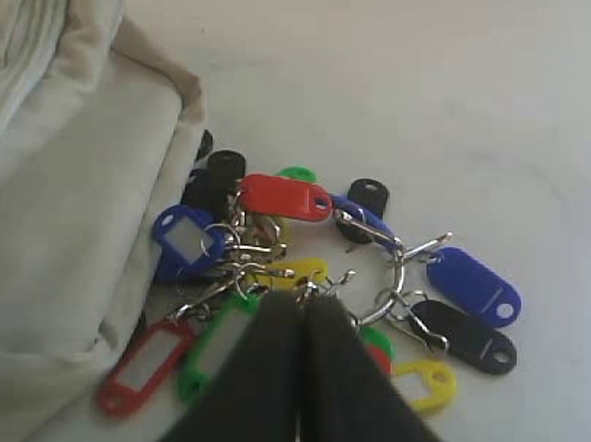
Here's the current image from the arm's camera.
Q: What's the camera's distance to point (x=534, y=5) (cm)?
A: 55
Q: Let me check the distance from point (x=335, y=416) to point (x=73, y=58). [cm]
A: 20
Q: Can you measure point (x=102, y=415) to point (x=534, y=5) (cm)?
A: 44
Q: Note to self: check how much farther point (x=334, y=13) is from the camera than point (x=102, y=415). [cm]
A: 25
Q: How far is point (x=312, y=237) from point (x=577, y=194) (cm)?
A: 14
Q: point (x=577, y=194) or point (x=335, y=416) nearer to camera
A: point (x=335, y=416)
